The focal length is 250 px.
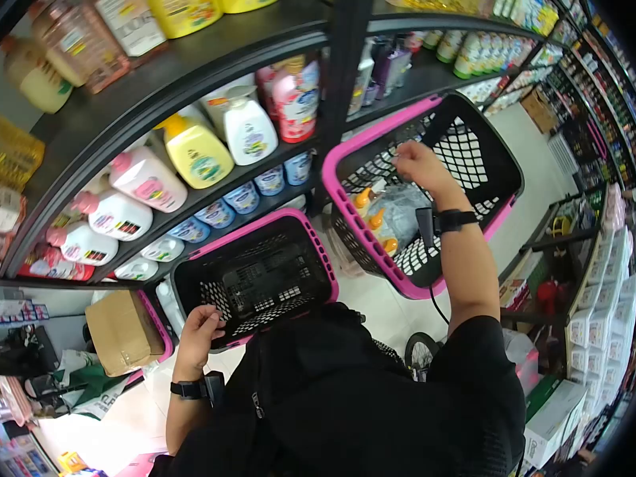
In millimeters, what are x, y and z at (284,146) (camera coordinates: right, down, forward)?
(-81, -227, 575)

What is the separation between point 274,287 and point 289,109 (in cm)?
98.0

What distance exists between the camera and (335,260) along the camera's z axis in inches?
51.21

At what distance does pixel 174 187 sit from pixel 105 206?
0.560 ft

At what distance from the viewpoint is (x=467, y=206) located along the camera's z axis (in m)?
0.345

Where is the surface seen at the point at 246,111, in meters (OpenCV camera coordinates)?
(-0.130, -0.236, 0.398)

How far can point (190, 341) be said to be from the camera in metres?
0.360

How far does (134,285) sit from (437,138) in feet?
4.150

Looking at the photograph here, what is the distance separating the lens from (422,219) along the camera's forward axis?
15.80 inches

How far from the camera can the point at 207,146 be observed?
420mm

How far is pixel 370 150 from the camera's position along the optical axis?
604 millimetres

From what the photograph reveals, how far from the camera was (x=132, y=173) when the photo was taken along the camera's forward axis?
0.331 m

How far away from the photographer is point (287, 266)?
1.267m

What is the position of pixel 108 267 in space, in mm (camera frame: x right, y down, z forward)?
(-584, 87, 498)

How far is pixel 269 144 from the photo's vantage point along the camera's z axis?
0.529 meters

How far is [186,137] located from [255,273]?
3.059ft

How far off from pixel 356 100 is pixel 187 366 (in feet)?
2.276

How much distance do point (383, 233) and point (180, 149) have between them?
0.737 meters
